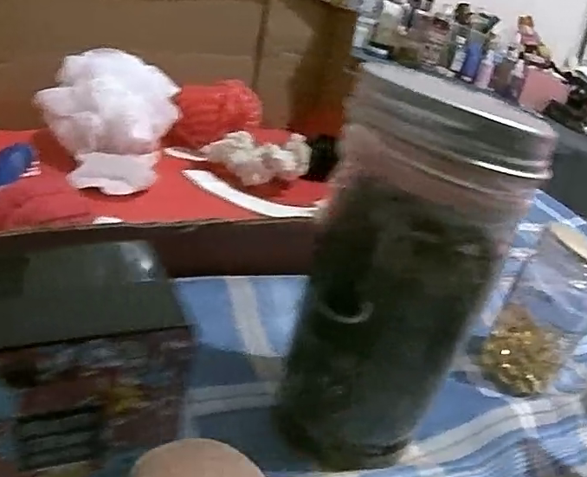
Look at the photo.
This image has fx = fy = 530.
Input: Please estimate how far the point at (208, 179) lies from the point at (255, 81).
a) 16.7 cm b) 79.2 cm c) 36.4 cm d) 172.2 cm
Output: a)
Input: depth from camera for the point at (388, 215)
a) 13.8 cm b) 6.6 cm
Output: a)
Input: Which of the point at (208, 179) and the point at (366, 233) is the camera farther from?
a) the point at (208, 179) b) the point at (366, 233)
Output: a)
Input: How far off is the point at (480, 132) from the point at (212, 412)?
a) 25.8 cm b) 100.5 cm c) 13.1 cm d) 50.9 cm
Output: c)
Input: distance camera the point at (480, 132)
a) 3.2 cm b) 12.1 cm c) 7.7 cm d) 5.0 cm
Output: b)
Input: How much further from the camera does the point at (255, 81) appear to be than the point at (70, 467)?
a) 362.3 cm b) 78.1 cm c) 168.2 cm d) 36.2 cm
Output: d)
